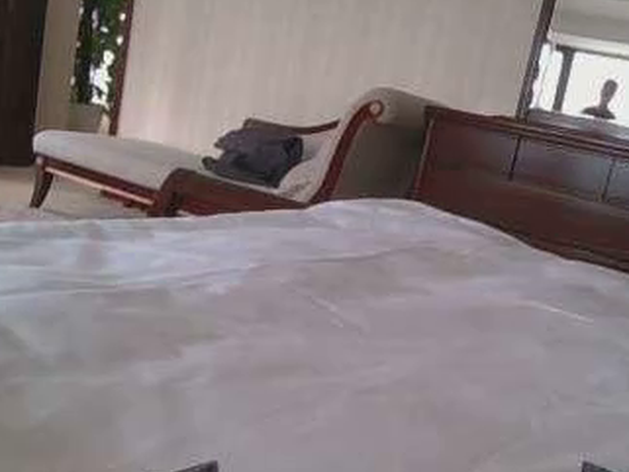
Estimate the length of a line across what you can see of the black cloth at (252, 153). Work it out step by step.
Real size ~ 38.5 cm
Opposite edges: (217, 146), (298, 162)
Apparent size = sqrt((298 - 217)**2 + (162 - 146)**2) = 83 px
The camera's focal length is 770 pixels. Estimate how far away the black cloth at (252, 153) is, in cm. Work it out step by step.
Distance = focal length * real size / apparent size = 770 * 38.5 / 83 = 357.2 cm
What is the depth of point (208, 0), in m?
4.067
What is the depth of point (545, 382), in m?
0.599
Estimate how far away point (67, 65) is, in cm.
499.1
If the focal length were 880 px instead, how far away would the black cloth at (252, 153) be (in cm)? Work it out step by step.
Distance = focal length * real size / apparent size = 880 * 38.5 / 83 = 408.2 cm
